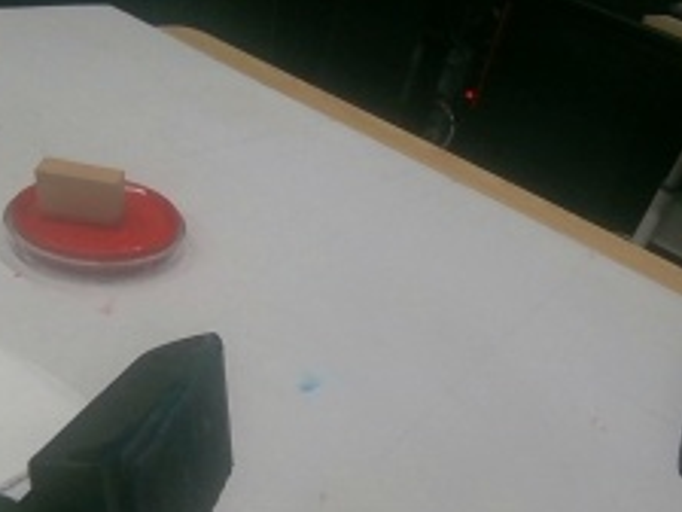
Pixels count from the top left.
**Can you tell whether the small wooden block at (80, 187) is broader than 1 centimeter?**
yes

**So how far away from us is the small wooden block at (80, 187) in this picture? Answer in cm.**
I'd say 29.7 centimeters.

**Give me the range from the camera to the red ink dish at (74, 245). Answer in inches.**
It's roughly 11.5 inches from the lens.

